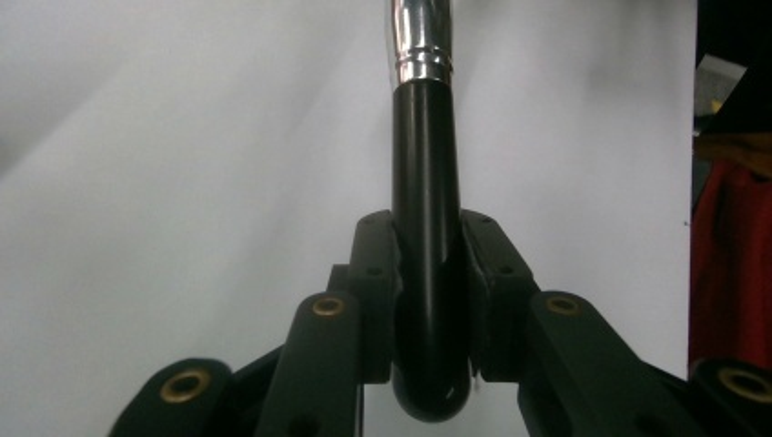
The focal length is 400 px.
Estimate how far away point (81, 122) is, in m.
0.17
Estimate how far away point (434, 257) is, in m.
0.09
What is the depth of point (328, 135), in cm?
18.8
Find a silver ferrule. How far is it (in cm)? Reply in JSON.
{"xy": [419, 31], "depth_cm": 10.5}
